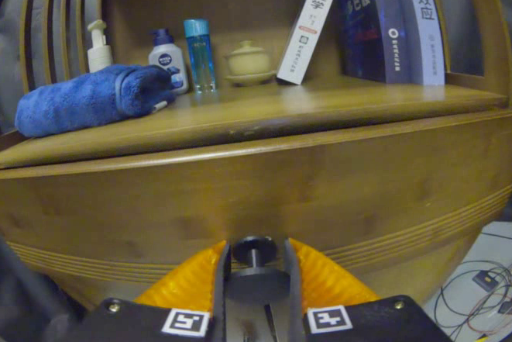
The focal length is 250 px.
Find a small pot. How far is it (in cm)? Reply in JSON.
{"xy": [247, 60], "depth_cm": 36.0}
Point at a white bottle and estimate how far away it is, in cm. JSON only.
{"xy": [164, 56], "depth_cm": 37.7}
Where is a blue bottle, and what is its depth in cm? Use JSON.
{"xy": [195, 25], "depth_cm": 34.7}
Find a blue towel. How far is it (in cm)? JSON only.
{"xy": [109, 95], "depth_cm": 19.3}
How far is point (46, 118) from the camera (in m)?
0.187
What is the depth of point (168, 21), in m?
0.419
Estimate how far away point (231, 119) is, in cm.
15.3
